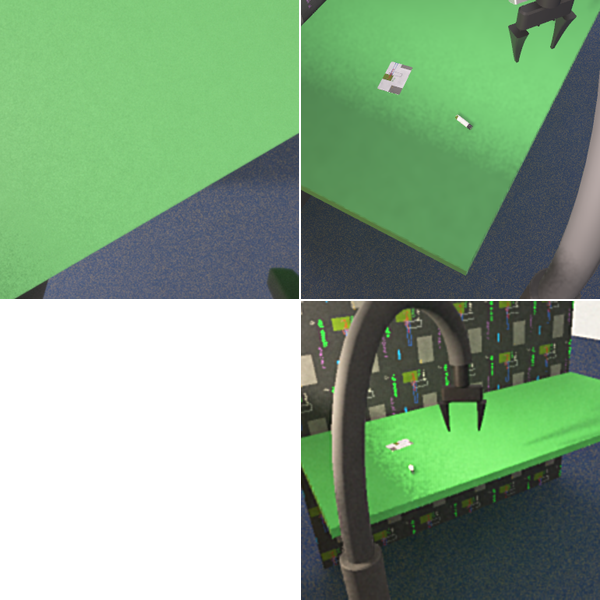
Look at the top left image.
<question>Is the spot at (x=129, y=282) at a shallower depth than the spot at (x=54, y=18)?
A. No B. Yes</question>
<answer>A</answer>
<question>Compare the depth of the spot at (x=149, y=129) and the spot at (x=243, y=252); which is closer to the camera?
A. the spot at (x=149, y=129) B. the spot at (x=243, y=252)</question>
<answer>A</answer>
<question>How far is the spot at (x=4, y=259) from where the picture was taken?
A. 38 cm B. 88 cm C. 58 cm D. 25 cm</question>
<answer>D</answer>
<question>Depth estimate for the spot at (x=57, y=269), please.
A. 13 cm B. 26 cm</question>
<answer>B</answer>
<question>Taking depth into account, what's the distance between the spot at (x=57, y=269) and the spot at (x=20, y=284)?</question>
<answer>3 cm.</answer>
<question>What depth would a depth sensor at the camera report for the spot at (x=20, y=284)?
A. 49 cm B. 26 cm</question>
<answer>B</answer>
<question>How long would a straight line from the spot at (x=243, y=252) to the spot at (x=129, y=282) be?
A. 24 cm B. 38 cm</question>
<answer>B</answer>
<question>what's the real distance the spot at (x=4, y=259) to the spot at (x=149, y=129)
A. 21 cm B. 10 cm C. 7 cm D. 15 cm</question>
<answer>D</answer>
